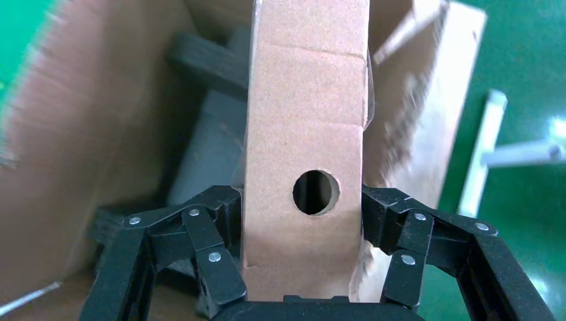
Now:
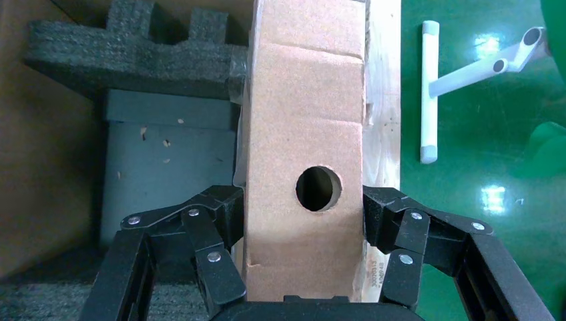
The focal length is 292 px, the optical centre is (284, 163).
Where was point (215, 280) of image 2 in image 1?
on the gripper
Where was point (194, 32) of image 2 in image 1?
hidden
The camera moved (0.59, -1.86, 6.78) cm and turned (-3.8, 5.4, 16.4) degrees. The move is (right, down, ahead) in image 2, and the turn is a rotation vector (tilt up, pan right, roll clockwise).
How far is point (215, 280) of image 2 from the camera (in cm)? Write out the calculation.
Match in image 1: it moves with the camera, so can't triangulate
Depth by eye ~ 7.8 cm
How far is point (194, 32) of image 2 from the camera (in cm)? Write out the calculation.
Match in image 1: hidden, so can't triangulate
Depth by eye ~ 32.2 cm
